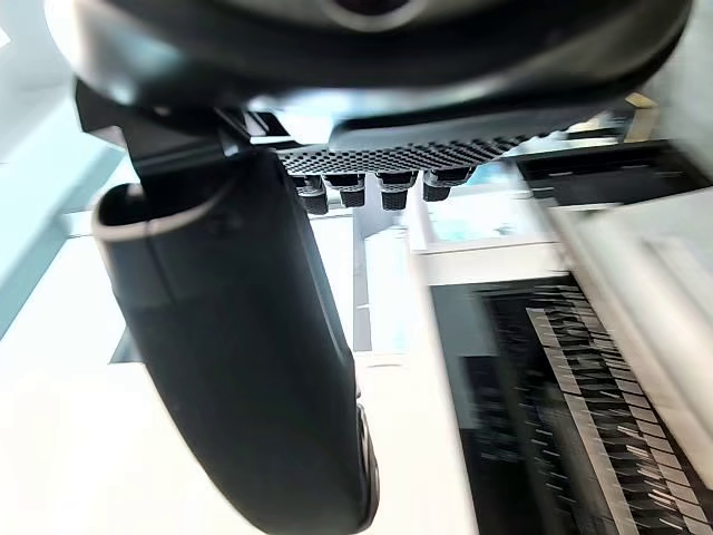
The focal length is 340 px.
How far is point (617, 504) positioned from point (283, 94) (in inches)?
27.67

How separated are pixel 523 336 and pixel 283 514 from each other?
70.3 centimetres

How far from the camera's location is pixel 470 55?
4.2 cm

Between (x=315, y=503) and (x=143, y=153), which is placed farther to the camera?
(x=315, y=503)

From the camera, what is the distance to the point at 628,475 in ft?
1.695

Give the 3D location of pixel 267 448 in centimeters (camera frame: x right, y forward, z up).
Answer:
(-1.7, 6.1, -3.2)

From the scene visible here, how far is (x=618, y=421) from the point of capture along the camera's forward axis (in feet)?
1.855

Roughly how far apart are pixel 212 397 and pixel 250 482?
0.021 metres

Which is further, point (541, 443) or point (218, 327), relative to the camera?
point (541, 443)

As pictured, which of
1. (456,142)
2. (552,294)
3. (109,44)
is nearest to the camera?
(109,44)

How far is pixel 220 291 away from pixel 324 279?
21 mm

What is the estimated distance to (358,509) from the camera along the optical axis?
75 mm

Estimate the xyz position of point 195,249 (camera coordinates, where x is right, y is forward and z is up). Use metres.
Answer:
(-0.024, 0.048, 0.003)

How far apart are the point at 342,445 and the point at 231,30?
2.77 inches

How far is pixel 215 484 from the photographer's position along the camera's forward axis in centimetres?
6.3

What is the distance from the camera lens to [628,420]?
22.21 inches

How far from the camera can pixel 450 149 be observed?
0.068 meters

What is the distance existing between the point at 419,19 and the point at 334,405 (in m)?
0.062

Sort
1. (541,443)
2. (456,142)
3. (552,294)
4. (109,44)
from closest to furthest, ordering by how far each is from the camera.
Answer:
(109,44) < (456,142) < (541,443) < (552,294)

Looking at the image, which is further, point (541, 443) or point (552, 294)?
point (552, 294)

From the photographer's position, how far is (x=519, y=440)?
556 mm

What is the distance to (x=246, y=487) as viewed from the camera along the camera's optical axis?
0.211ft

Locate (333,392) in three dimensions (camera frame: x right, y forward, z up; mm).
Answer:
(-6, 65, -23)
